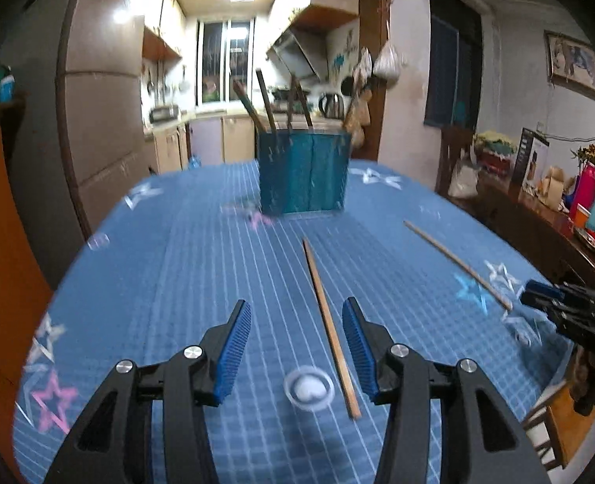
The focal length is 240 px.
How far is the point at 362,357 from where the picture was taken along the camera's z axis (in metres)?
0.079

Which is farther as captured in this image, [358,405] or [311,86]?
[311,86]

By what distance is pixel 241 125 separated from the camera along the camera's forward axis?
8.349ft

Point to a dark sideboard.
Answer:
(530, 224)

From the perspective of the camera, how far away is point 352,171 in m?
0.630

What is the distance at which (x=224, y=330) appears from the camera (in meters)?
0.090

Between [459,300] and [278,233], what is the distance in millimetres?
254

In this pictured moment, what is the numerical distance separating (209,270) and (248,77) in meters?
3.409

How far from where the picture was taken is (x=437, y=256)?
305 millimetres

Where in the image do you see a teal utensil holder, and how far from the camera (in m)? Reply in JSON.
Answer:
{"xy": [304, 172], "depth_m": 0.349}

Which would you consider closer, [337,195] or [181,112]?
[337,195]

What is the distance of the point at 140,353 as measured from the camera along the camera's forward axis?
0.164 m

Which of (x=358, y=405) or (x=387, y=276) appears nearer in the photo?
(x=358, y=405)

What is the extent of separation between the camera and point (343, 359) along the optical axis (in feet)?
0.570

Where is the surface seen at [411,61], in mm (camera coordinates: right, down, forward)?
(713, -1136, 1067)

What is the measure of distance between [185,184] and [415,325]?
0.544 meters

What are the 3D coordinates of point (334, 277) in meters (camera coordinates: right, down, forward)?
(0.041, 0.040, 0.264)

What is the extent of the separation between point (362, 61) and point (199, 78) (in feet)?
8.076

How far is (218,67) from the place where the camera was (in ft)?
8.258
